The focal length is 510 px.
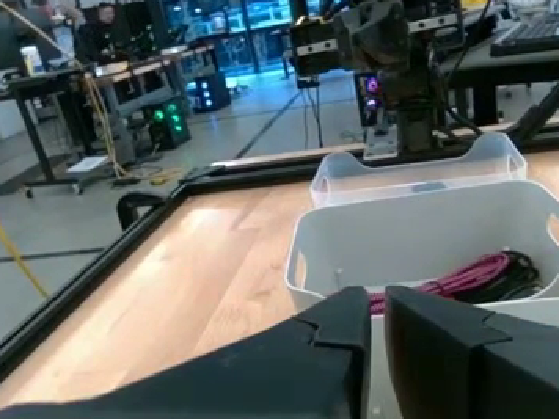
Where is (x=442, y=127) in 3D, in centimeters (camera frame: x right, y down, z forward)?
(23.0, -11.5, 70.3)

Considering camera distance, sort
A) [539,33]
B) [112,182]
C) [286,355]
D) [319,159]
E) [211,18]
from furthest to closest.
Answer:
[211,18], [112,182], [539,33], [319,159], [286,355]

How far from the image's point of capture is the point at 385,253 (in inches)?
16.94

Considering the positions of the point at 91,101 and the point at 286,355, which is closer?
the point at 286,355

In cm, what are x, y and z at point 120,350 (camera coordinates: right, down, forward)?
(-13.7, 12.3, 45.2)

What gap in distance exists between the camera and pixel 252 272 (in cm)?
53.4

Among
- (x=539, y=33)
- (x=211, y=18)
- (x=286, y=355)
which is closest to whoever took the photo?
(x=286, y=355)

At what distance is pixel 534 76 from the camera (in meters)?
1.041

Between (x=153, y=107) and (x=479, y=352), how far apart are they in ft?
14.694

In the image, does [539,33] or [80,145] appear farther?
[80,145]

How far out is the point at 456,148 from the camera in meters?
0.680

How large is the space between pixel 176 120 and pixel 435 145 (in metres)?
3.935

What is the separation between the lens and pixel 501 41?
109.8cm

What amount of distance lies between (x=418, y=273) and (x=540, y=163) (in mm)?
323

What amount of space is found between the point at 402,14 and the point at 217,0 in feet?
14.627

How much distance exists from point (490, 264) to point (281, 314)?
181mm

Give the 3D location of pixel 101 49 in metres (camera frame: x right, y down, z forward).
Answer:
(-1.345, -1.217, 3.997)

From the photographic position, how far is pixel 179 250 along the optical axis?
2.064ft

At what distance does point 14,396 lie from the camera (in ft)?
1.388

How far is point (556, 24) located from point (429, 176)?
855 mm

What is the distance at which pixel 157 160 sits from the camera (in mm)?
4172

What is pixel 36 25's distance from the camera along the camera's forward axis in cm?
396.1

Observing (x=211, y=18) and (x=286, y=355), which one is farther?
(x=211, y=18)
